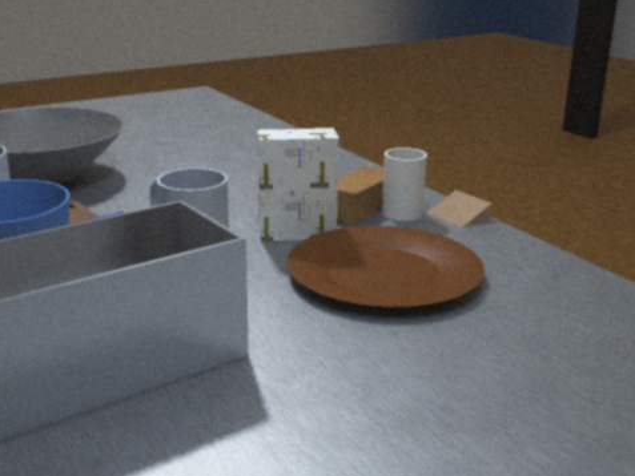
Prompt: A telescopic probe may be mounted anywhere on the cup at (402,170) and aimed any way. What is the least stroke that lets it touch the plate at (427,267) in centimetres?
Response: About 5.8 cm.

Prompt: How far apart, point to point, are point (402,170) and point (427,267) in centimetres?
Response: About 16.8 cm.

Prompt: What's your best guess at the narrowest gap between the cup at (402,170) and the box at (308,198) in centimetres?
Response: About 7.9 cm.

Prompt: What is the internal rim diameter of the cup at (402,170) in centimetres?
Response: About 4.9 cm.

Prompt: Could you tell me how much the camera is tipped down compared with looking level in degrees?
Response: About 23°.

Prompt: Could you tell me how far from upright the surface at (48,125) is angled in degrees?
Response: About 44°.

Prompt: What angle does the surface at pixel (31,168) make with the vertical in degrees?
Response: About 46°.

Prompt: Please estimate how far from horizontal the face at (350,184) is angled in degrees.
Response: About 0°.

